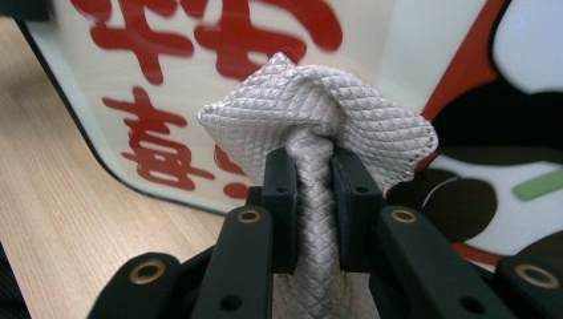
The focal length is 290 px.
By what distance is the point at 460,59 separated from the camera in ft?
0.26

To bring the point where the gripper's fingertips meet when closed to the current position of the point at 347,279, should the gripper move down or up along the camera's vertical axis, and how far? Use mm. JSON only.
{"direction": "down", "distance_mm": 30}

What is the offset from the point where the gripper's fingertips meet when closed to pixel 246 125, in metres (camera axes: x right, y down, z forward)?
(-0.020, -0.017, -0.021)

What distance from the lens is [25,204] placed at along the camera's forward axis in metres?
0.18

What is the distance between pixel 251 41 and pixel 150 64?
4.9cm

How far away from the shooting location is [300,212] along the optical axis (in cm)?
8.7

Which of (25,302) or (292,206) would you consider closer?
(292,206)

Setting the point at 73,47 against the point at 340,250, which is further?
the point at 73,47

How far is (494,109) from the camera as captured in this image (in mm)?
86

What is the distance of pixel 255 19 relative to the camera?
90 mm

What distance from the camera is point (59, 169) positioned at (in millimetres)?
188

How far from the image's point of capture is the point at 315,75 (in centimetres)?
7.8

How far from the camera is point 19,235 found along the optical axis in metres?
0.17

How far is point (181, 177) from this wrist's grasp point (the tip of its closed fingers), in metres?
0.08

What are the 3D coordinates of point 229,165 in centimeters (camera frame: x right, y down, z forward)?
(-2.4, 0.3, 13.5)

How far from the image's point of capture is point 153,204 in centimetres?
16.9

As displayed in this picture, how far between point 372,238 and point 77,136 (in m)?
0.21

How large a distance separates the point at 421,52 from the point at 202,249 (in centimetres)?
13.2

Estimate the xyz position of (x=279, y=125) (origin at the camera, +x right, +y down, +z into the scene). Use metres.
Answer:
(0.000, -0.011, 0.092)

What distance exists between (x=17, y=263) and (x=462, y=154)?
22.4cm

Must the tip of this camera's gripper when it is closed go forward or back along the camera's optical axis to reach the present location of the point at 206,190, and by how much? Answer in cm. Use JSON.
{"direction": "forward", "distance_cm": 4.4}

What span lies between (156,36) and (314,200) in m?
0.08

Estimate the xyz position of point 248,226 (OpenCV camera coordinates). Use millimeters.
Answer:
(-7, 15, 66)

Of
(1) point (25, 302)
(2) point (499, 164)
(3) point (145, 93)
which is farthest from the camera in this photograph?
(1) point (25, 302)

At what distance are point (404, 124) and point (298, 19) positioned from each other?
0.145ft

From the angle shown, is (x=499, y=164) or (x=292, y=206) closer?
(x=292, y=206)

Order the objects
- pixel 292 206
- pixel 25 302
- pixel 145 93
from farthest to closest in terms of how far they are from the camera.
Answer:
pixel 25 302
pixel 145 93
pixel 292 206
